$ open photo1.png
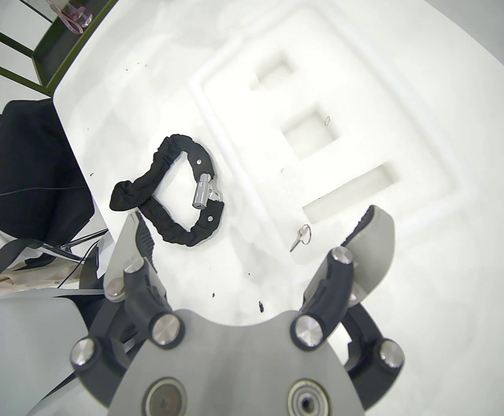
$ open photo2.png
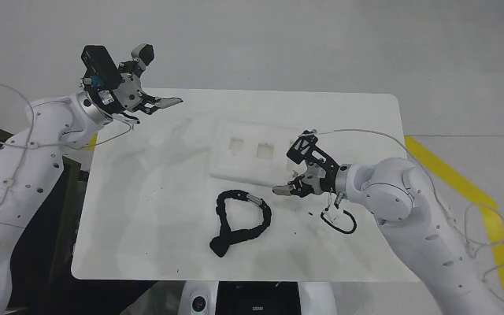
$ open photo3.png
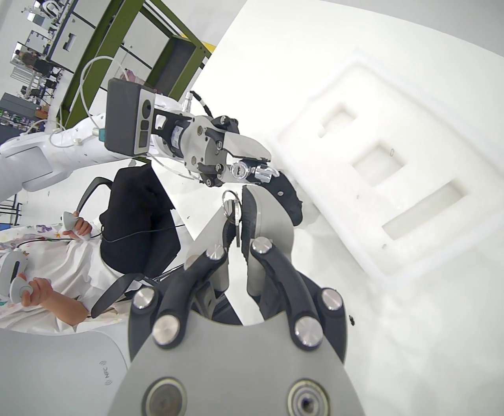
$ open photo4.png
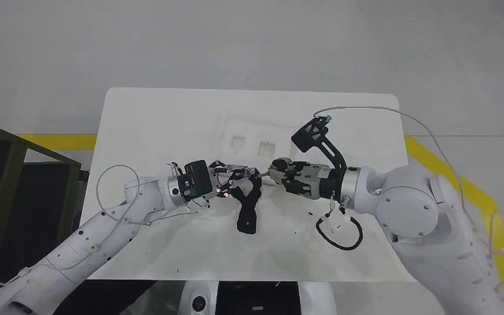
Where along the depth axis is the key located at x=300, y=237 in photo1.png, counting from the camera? approx. 21.6cm
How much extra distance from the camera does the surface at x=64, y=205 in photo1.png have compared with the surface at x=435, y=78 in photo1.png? approx. 39.2cm
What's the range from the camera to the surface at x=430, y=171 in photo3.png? approx. 22.1cm
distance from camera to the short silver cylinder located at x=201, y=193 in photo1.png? approx. 25.1cm
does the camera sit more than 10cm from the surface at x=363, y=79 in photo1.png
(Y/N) Y
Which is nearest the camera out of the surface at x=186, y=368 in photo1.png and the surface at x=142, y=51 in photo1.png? the surface at x=186, y=368 in photo1.png
